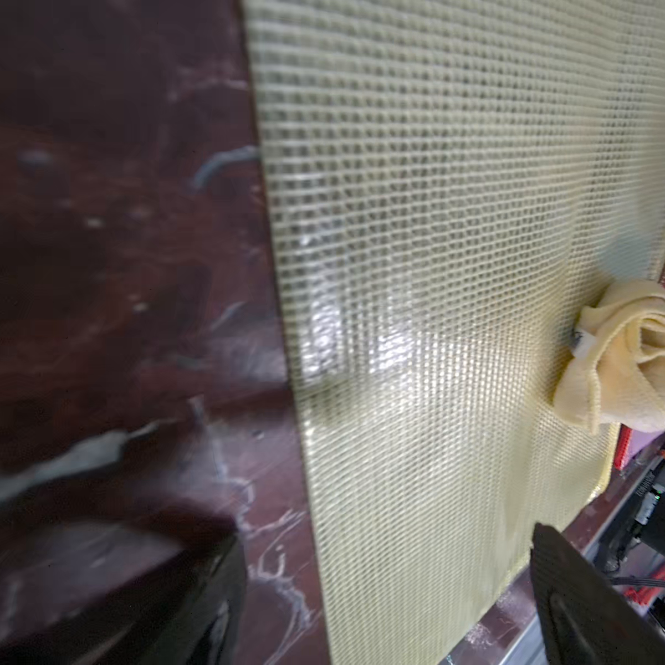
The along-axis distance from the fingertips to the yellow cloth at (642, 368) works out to 0.082 meters.
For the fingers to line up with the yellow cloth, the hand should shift 0.117 meters to the right.
